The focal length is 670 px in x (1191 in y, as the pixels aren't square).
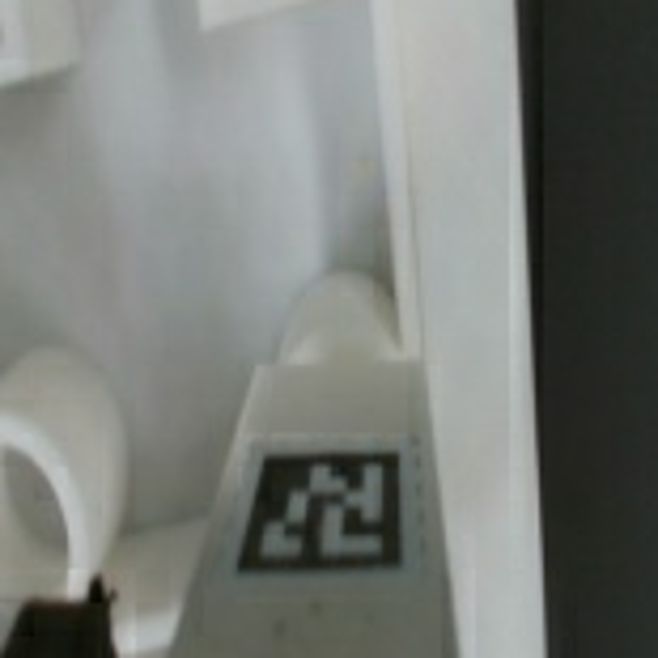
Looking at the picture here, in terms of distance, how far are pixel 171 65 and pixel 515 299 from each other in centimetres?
8.2

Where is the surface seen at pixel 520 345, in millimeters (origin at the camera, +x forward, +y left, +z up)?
(130, -37, -2)

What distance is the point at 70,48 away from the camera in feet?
0.487

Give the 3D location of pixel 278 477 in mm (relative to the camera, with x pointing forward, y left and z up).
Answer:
(99, 7, -12)

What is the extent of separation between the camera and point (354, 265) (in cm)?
15.8

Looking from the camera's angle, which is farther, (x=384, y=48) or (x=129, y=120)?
(x=129, y=120)

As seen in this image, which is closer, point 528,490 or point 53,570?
point 528,490

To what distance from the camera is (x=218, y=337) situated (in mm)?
163

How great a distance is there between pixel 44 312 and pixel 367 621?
0.376 feet

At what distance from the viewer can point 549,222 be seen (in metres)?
0.155

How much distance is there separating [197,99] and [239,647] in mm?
94

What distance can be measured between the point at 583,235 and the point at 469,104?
0.157ft

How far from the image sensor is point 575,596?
17.0cm

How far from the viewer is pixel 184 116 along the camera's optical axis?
6.08 inches

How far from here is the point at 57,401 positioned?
15.1cm

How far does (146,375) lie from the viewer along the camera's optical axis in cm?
16.5

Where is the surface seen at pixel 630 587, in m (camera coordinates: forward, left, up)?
(0.170, -0.076, -0.037)

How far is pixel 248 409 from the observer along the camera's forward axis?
0.378 ft

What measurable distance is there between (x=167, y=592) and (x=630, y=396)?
0.367 ft

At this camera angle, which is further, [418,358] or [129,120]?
[129,120]

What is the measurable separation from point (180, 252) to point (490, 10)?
7.9 cm
